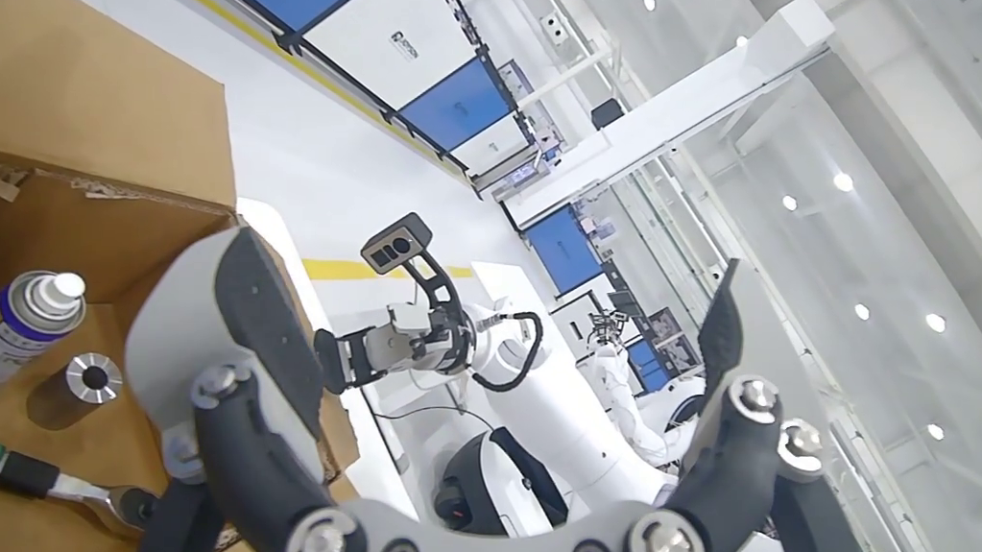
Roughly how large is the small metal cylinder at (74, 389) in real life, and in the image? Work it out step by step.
Real size ≈ 6.5 cm
Edge pixels: (30, 417), (115, 365)
Size in the image = sqrt((115 - 30)^2 + (417 - 365)^2) = 100 px
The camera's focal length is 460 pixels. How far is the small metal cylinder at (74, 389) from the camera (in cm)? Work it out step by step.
Distance from the camera = focal length * real size / size in the image = 460 * 6.5 / 100 = 29.9 cm
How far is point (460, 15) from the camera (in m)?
3.664
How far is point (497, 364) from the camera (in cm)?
48.0
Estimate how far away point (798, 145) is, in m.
6.043
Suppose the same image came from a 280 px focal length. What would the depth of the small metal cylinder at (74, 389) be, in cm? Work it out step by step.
Distance from the camera = focal length * real size / size in the image = 280 * 6.5 / 100 = 18.2 cm
